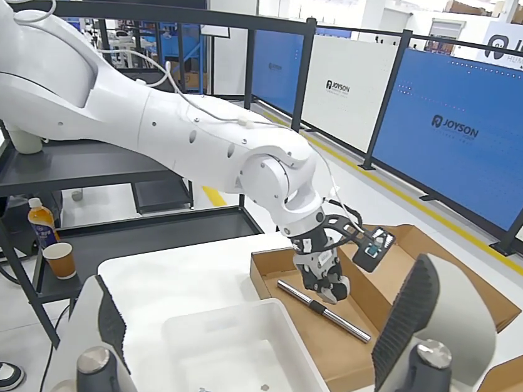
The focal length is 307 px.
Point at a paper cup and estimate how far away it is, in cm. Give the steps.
Pixel: (60, 260)
Edges: (53, 244), (72, 276)
Size in pixels = sqrt((72 - 53)^2 + (276 - 244)^2) = 37 px
True size: about 9.8 cm
Depth = focal length * true size / size in pixels = 307 * 9.8 / 37 = 81.3 cm
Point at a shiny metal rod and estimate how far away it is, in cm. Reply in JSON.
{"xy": [324, 311], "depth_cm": 59.3}
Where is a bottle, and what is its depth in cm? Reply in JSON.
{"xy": [41, 222], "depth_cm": 79.3}
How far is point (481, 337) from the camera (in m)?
0.08
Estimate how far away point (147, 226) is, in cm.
100.3
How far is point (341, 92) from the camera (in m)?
2.66
